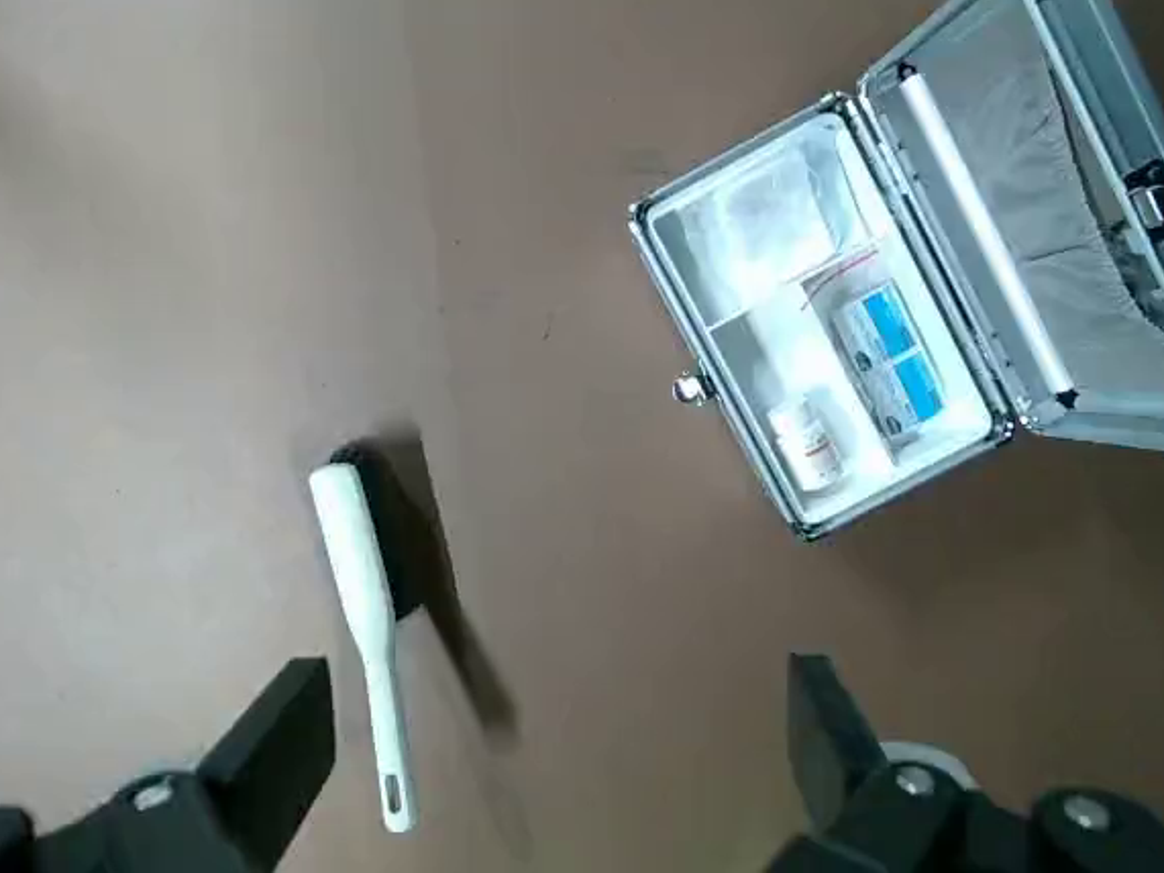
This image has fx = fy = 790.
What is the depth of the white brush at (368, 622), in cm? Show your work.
Physical size ≈ 27.8 cm
Endpoints: (334, 463), (413, 824)
Size in the image = √((413 − 334)² + (824 − 463)²) = 370 px
Distance = focal length × physical size ÷ size in the image = 790 × 27.8 ÷ 370 = 59.4 cm
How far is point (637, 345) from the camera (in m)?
0.62
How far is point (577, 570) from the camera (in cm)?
64.4
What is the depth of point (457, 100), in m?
0.61
